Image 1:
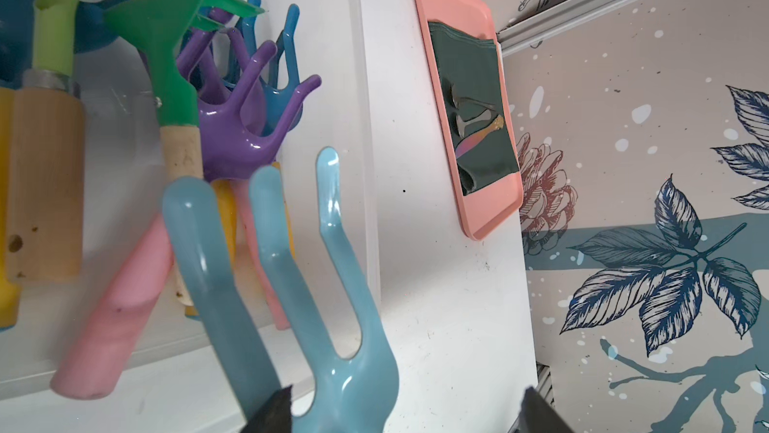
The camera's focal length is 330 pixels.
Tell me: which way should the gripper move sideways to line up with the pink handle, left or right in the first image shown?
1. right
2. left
2. left
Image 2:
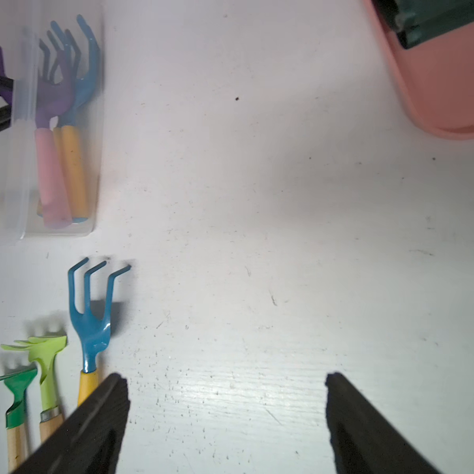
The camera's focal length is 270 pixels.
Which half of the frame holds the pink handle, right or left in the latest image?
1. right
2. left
2. left
